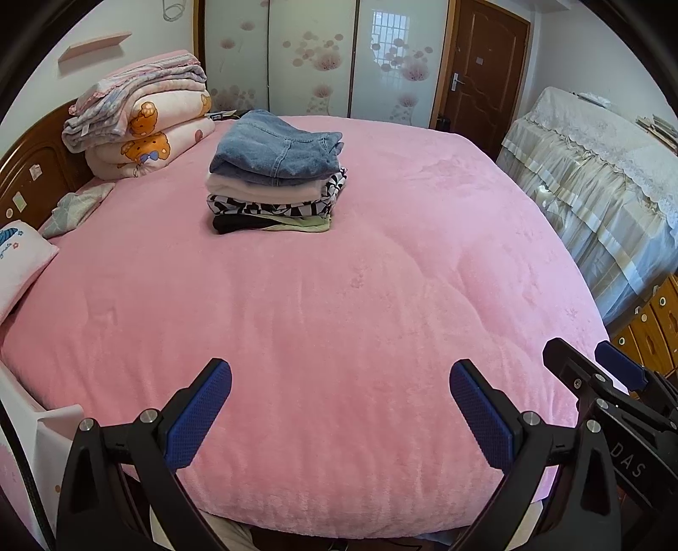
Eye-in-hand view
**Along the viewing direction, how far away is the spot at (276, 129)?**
It's about 57.6 cm away.

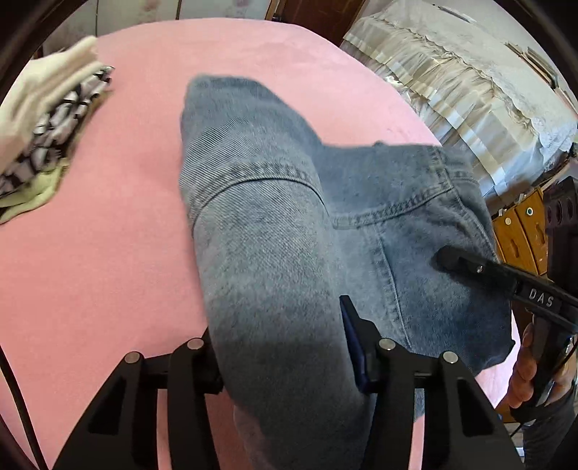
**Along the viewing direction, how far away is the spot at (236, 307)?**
It's about 8.0 cm away.

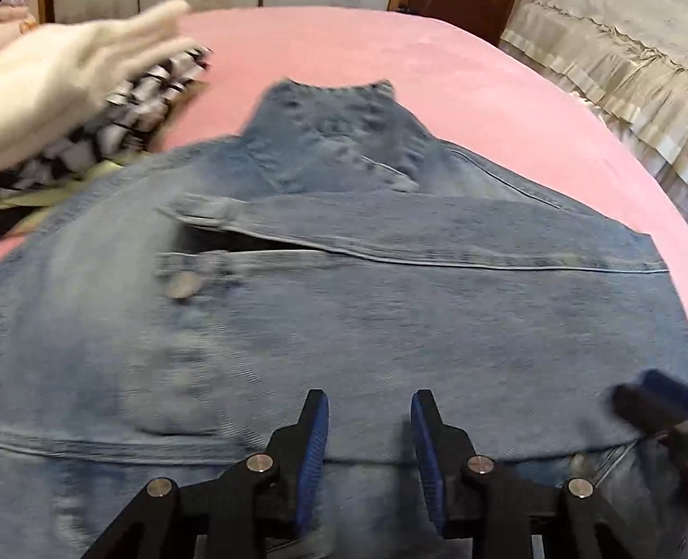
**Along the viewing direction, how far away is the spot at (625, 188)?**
It's about 32.7 cm away.

